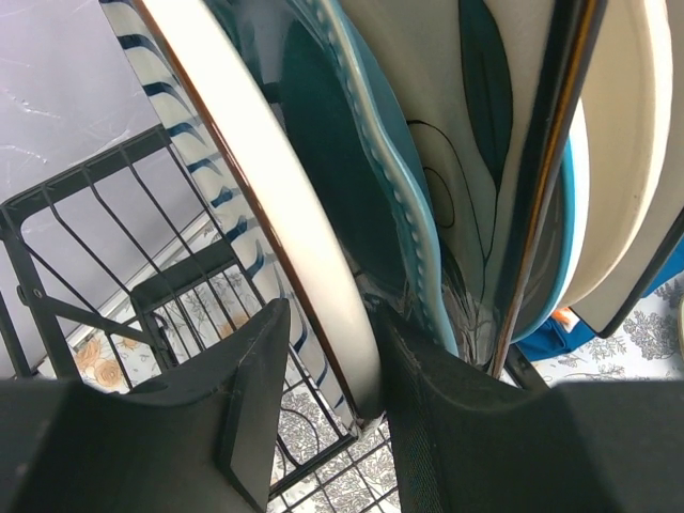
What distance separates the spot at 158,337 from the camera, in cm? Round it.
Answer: About 40 cm.
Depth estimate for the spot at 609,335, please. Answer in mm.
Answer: About 178 mm.
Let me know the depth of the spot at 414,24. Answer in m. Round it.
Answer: About 0.10 m.
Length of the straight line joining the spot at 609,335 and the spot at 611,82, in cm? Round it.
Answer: About 12 cm.
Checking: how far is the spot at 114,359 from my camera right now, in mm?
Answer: About 442 mm.
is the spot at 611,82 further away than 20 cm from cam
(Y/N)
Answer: N.
